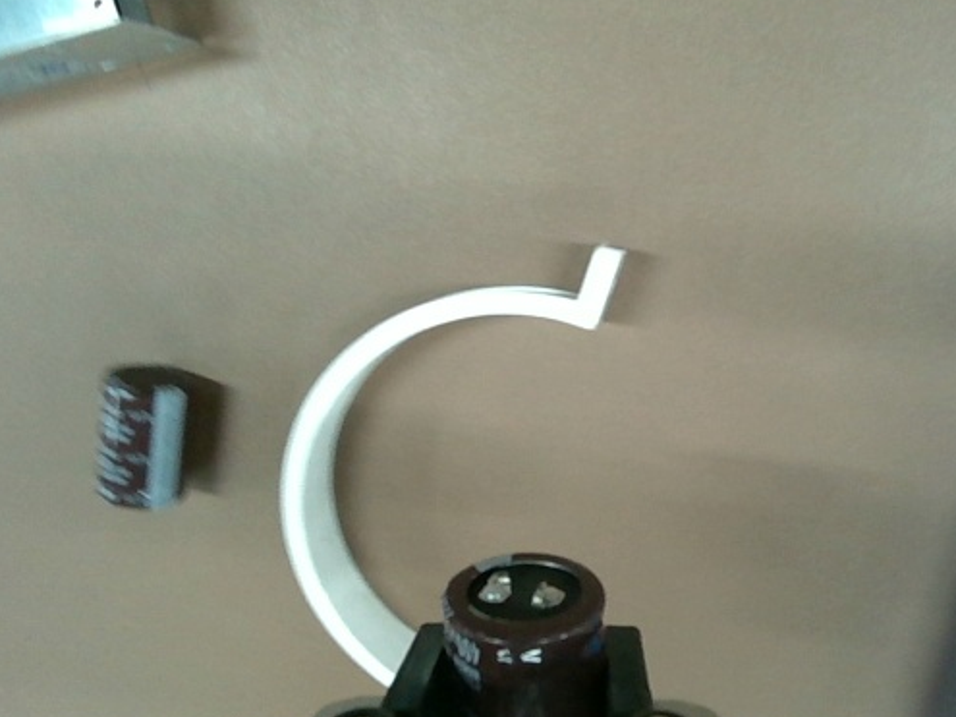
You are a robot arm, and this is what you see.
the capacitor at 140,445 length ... 51 millimeters
